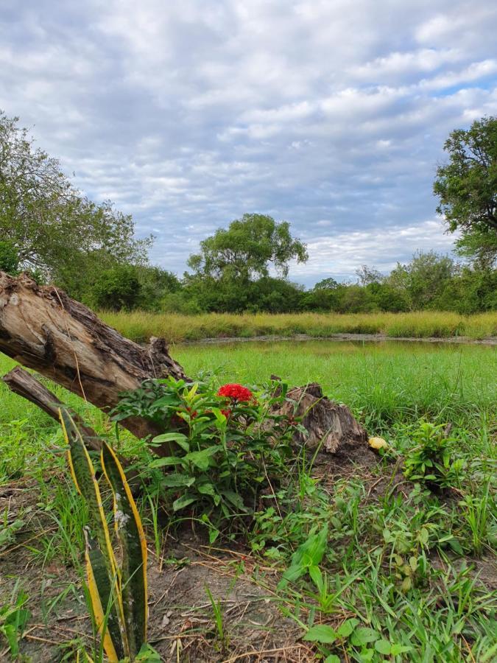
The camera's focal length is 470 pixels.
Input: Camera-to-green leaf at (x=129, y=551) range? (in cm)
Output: The green leaf at (x=129, y=551) sits about 77.2 centimetres away.
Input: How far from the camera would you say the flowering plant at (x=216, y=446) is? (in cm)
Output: That's 102.7 centimetres.
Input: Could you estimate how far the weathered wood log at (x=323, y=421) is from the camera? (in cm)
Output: Approximately 138.0 centimetres.
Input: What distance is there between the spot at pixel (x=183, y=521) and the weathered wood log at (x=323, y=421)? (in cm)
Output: Just about 50.3 centimetres.
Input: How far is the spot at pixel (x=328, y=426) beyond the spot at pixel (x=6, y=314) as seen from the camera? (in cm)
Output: About 24.1 centimetres further away.
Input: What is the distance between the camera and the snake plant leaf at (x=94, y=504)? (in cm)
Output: It's about 81.0 centimetres away.
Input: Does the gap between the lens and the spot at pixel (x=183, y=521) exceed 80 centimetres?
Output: yes
